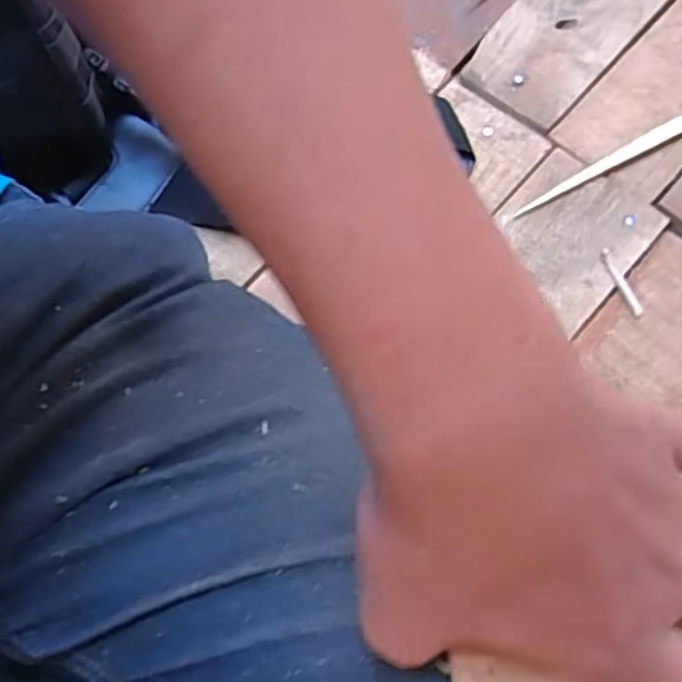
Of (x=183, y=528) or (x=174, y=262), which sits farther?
(x=174, y=262)

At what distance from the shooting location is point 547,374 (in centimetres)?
16.2

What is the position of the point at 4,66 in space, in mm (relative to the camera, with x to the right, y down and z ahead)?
(-195, -159, 407)

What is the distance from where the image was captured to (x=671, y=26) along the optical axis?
540 mm

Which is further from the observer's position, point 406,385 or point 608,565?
point 608,565

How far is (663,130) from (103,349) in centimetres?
42.2

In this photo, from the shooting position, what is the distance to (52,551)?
24.9 centimetres

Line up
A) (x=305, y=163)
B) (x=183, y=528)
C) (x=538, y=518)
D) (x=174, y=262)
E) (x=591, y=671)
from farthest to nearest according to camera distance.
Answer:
(x=174, y=262), (x=183, y=528), (x=591, y=671), (x=538, y=518), (x=305, y=163)

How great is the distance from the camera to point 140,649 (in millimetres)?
235

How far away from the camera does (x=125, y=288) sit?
30.1 cm

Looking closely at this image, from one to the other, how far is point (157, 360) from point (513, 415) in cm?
15.9

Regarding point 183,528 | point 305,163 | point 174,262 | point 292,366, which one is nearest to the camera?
point 305,163

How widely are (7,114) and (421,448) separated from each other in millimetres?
387

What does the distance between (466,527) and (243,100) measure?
104 mm

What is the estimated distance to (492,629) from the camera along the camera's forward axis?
7.36 inches

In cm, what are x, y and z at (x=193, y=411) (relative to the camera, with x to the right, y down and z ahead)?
(-5.3, 2.5, 26.1)

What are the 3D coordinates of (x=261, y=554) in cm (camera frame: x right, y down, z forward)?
(-2.5, 6.7, 23.2)

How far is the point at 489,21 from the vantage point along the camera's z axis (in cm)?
53.8

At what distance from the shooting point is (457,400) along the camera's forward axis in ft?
0.49

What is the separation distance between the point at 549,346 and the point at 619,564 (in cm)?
6.3

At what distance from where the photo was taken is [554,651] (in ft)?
0.62

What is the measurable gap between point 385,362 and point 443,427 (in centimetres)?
1.9
